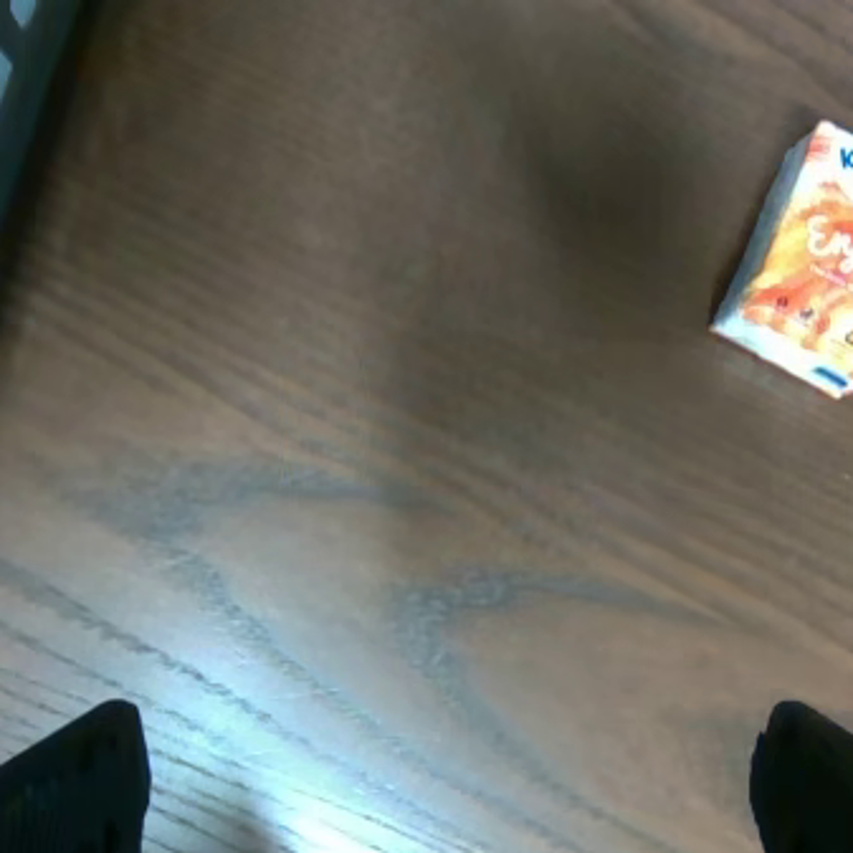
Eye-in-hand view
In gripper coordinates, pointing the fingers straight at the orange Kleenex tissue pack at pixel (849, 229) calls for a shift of 12.5 cm right and 2.4 cm up.
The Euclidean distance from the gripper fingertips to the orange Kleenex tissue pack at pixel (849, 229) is 22.8 cm.
